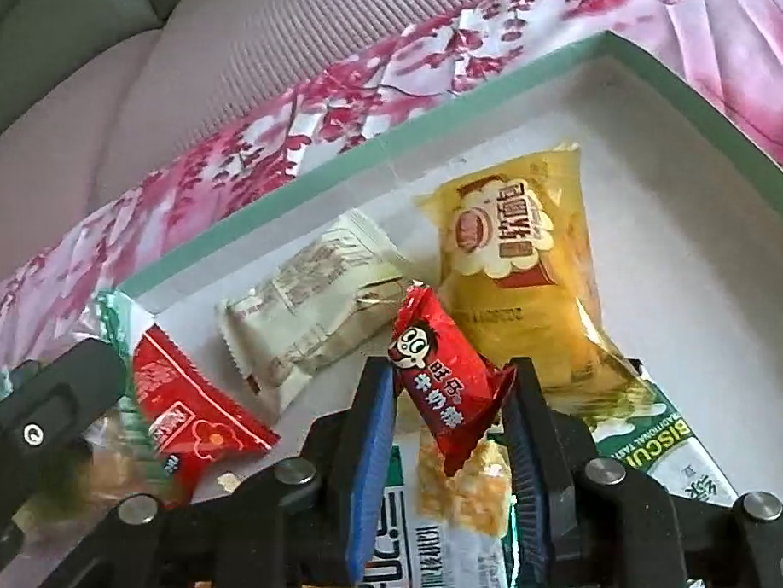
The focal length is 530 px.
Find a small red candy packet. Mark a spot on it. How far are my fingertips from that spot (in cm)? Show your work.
Where the fingertips would meet: at (446, 379), depth ≈ 12.9 cm
Small red candy packet: at (443, 384), depth ≈ 11.1 cm
Ahead = object depth - fingertip depth = 11.1 - 12.9 = -1.8 cm
Right of the fingertips ≈ -0.1 cm
Down from the fingertips ≈ -0.4 cm
Distance = √(ahead² + right² + down²) = √((-1.8)² + (-0.1)² + (-0.4)²) = 1.8 cm
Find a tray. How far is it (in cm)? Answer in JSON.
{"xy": [751, 160], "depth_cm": 16.4}
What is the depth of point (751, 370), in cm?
14.3
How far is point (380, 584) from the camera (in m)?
0.120
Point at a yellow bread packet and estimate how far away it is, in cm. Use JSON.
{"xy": [519, 264], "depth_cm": 13.7}
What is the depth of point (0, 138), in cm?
75.0
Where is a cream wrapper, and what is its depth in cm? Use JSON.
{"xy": [315, 307], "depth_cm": 19.8}
